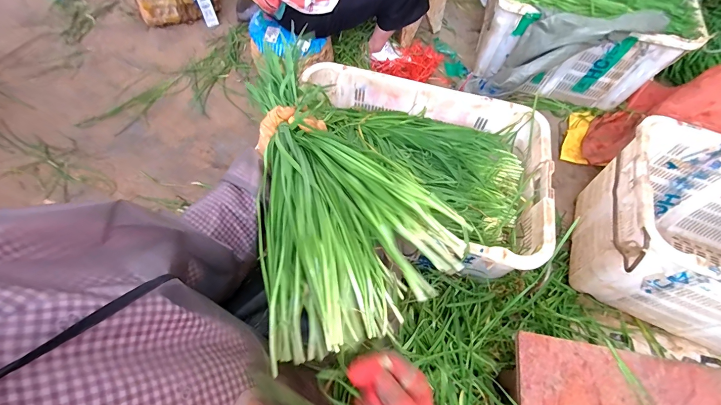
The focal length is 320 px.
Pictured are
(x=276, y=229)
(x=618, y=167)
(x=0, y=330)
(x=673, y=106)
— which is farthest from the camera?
(x=673, y=106)

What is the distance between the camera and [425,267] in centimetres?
76.1

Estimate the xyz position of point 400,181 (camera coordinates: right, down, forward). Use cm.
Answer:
(5.6, -3.0, 44.4)

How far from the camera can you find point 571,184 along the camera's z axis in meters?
1.203

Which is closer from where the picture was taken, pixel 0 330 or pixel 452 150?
pixel 0 330

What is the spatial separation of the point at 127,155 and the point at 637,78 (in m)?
1.963

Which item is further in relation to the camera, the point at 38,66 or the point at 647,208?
the point at 38,66

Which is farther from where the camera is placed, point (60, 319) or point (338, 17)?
point (338, 17)

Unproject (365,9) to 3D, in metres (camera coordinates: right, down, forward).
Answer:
(0.016, -0.663, 1.081)

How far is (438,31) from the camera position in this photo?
5.087 feet

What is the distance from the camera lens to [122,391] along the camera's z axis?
0.631 ft

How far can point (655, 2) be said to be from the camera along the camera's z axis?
3.422 ft

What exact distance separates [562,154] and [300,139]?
1182mm

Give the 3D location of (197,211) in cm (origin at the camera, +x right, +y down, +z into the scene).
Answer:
(-21.7, 1.2, 42.1)

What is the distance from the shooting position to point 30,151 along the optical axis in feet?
3.825

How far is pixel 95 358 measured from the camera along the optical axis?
0.635 ft

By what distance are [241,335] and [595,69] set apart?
1480mm

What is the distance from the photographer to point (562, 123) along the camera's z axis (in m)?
1.318

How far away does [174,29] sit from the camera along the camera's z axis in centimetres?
147.2

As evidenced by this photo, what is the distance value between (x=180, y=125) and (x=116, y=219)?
114.9 cm

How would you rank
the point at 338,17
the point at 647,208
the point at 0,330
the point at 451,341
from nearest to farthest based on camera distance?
the point at 0,330
the point at 451,341
the point at 647,208
the point at 338,17

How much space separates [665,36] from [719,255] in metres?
0.794

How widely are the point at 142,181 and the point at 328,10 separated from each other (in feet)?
2.907
